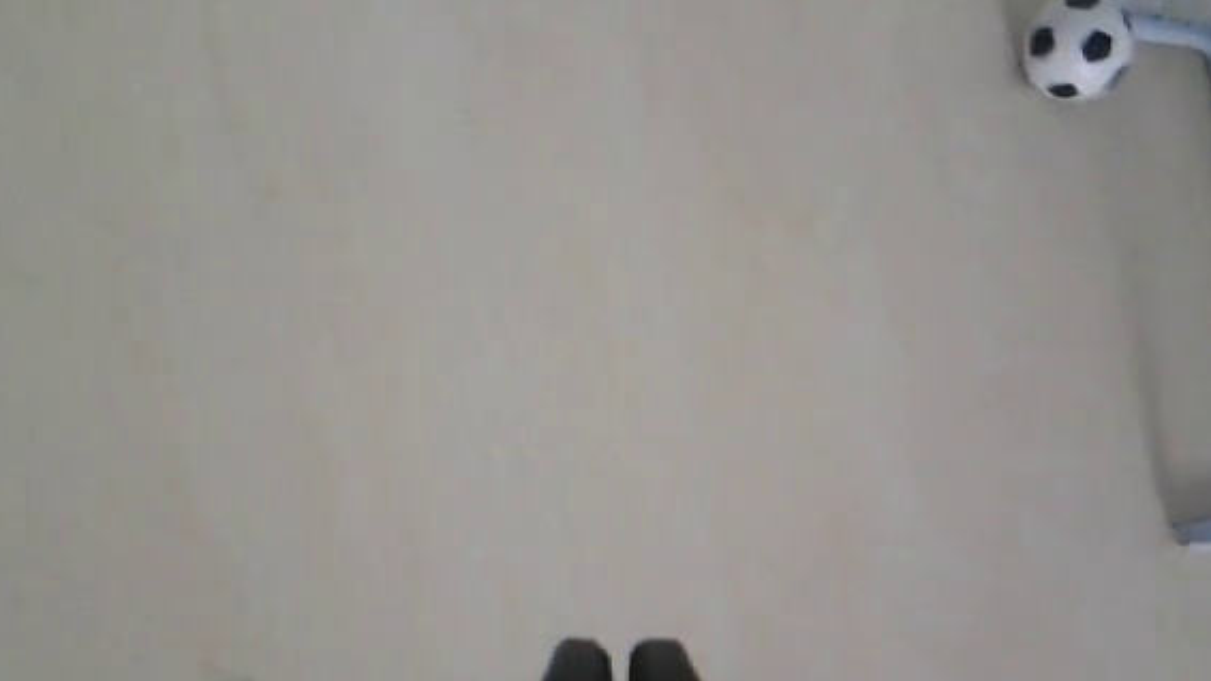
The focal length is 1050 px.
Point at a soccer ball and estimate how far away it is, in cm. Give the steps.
Pixel: (1081, 43)
Opposite edges: (1036, 19), (1123, 73)
Size in pixels = sqrt((1123 - 1036)^2 + (73 - 19)^2) = 102 px
Physical size ≈ 3.8 cm
Depth = focal length * physical size / size in pixels = 1050 * 3.8 / 102 = 39.1 cm
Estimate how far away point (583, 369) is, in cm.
29.1
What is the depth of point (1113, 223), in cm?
40.7
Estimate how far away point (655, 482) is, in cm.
29.6
